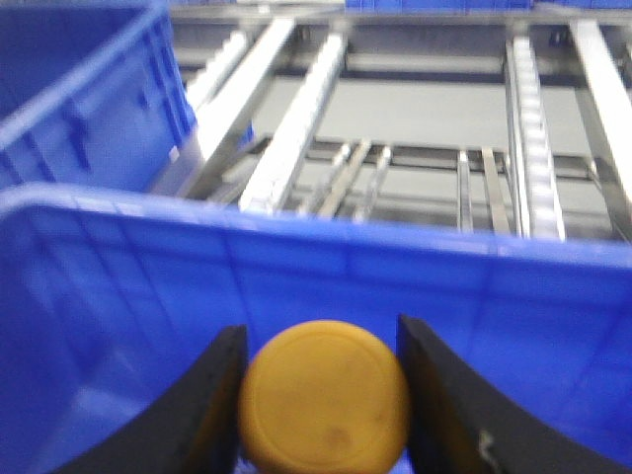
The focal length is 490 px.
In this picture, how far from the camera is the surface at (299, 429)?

9.2cm

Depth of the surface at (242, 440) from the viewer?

9.4cm

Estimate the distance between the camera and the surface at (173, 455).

6.6cm

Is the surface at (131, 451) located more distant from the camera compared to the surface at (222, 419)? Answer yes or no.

no

